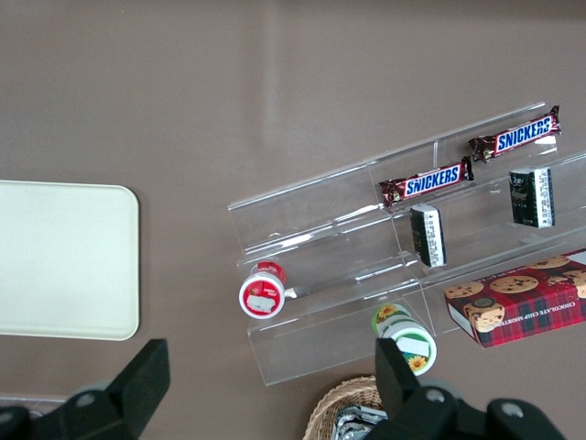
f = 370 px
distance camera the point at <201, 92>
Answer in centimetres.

57.0

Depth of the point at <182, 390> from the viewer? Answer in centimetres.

62.7

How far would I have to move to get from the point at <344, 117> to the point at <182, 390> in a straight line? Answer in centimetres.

53.2

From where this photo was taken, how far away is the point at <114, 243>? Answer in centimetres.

59.9

